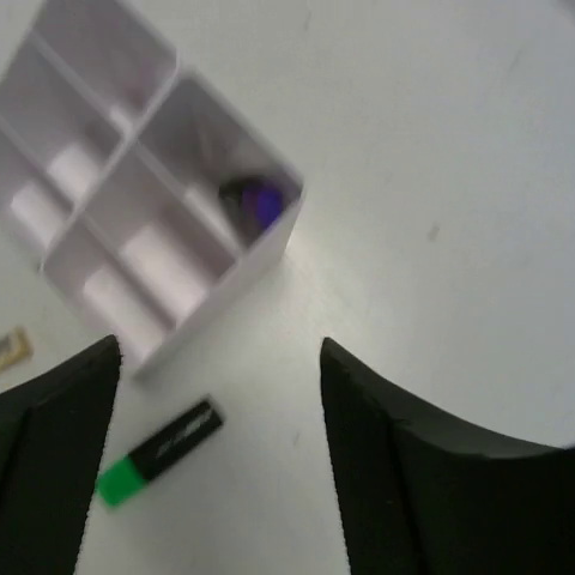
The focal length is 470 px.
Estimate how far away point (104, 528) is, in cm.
34.6
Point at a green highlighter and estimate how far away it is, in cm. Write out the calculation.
Pixel: (175, 440)
Edge pixels: (102, 496), (216, 408)
Span in the image = sqrt((216 - 102)^2 + (496 - 408)^2) = 144 px
Actual span ≈ 10.3 cm
Distance = focal length * actual span / span in the image = 470 * 10.3 / 144 = 33.6 cm
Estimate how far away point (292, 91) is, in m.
0.388
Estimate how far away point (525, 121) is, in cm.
37.6
